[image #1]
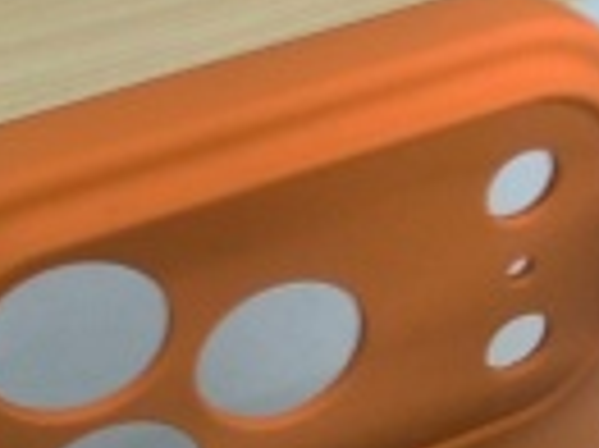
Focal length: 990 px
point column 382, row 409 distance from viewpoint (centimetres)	8.9
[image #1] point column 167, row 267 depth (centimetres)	7.0
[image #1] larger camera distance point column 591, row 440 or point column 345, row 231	point column 591, row 440
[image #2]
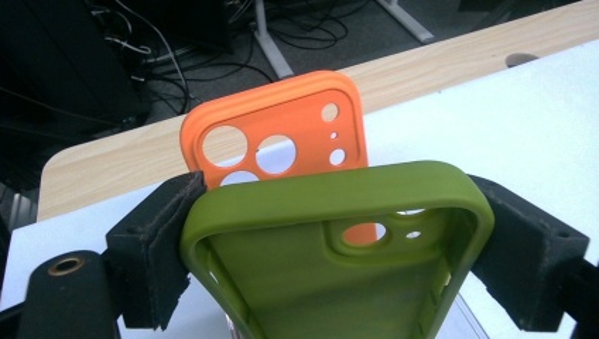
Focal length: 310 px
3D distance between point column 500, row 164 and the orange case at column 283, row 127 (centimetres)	23.2
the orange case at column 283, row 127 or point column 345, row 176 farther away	orange case at column 283, row 127
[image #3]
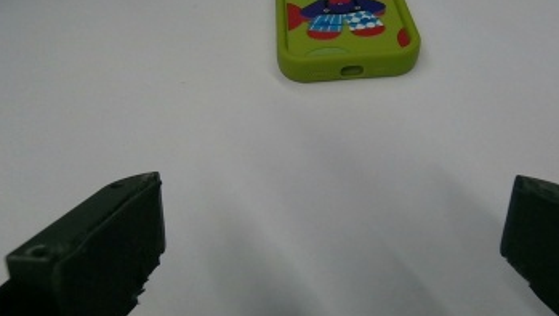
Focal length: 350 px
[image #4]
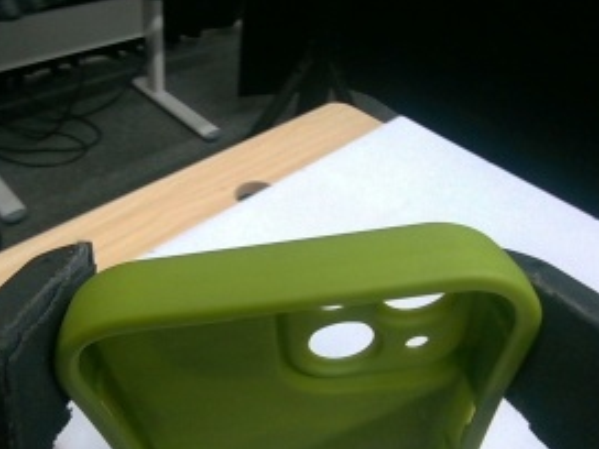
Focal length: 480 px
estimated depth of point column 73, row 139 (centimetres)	159.2
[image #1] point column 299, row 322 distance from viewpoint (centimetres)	23.3
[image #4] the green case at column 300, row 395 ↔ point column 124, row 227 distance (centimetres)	39.8
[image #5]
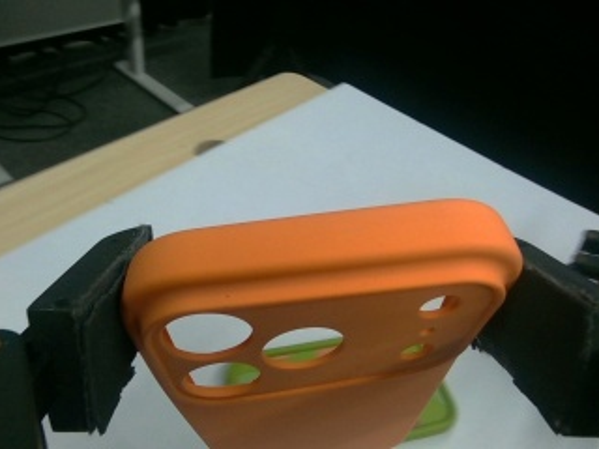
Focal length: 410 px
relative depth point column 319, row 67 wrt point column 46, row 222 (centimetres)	126.9
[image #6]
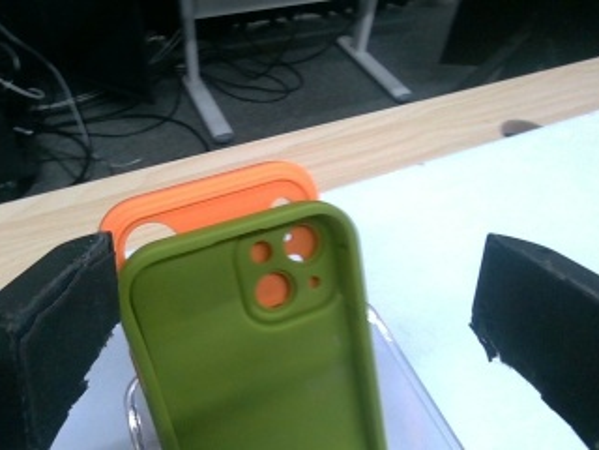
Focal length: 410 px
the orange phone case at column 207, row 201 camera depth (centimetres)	11.9
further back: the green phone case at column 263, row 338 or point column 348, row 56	point column 348, row 56
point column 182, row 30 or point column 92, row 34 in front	point column 92, row 34
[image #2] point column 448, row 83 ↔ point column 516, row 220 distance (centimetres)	33.3
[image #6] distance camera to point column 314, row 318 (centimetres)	14.2
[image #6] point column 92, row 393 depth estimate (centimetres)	20.2
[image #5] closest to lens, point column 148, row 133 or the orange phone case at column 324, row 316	orange phone case at column 324, row 316
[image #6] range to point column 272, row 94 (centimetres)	157.4
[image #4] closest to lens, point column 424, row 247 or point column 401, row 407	point column 424, row 247
